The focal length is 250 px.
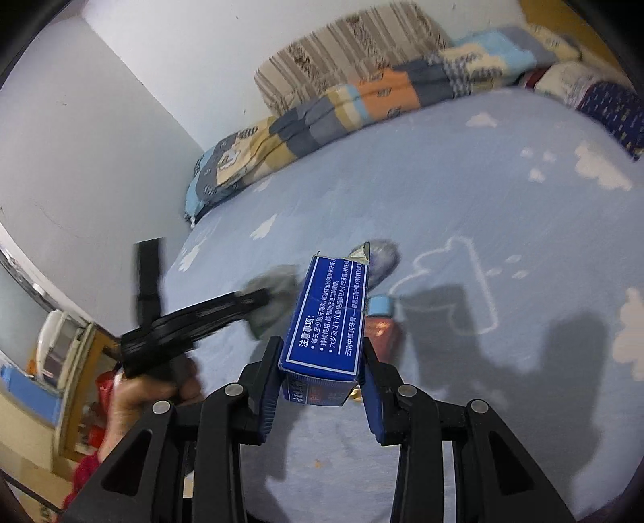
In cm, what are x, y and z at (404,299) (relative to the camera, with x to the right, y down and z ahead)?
(9.4, 2.3, 25.0)

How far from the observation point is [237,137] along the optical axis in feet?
3.17

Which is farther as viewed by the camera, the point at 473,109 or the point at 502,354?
the point at 473,109

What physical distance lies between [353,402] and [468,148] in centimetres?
45.6

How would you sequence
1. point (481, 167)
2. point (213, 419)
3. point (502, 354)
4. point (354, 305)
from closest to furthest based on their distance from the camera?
point (213, 419) < point (354, 305) < point (502, 354) < point (481, 167)

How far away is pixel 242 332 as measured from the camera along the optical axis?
359 mm

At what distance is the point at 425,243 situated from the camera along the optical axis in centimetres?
27.9

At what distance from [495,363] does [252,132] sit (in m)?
1.16

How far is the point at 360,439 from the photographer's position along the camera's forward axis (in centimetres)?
18.5

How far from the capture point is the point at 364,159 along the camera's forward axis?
1.686ft

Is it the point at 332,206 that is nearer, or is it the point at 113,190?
the point at 332,206

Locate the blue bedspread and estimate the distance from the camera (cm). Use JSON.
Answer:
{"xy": [503, 225], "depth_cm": 22.6}

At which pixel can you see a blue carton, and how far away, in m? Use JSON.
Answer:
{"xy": [328, 318], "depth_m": 0.108}

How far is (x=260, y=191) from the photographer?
0.76m

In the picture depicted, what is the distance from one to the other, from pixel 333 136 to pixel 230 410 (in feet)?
2.60

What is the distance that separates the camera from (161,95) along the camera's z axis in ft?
2.79

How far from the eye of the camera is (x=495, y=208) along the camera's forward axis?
0.806 ft

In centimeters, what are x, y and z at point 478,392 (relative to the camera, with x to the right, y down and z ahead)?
(13.3, 9.3, 15.5)

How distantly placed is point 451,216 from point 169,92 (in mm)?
1416
